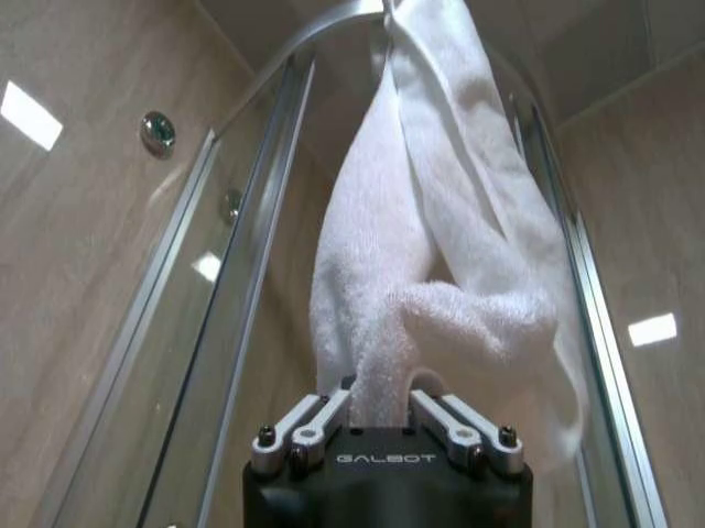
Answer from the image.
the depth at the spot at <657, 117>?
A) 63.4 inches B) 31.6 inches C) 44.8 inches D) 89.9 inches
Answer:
C)
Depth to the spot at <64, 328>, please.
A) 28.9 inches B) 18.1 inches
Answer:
A)
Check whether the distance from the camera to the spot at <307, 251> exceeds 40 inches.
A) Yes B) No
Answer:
A)
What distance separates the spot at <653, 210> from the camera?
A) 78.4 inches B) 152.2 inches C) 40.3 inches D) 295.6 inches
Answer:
C)
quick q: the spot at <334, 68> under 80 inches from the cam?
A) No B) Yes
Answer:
B)
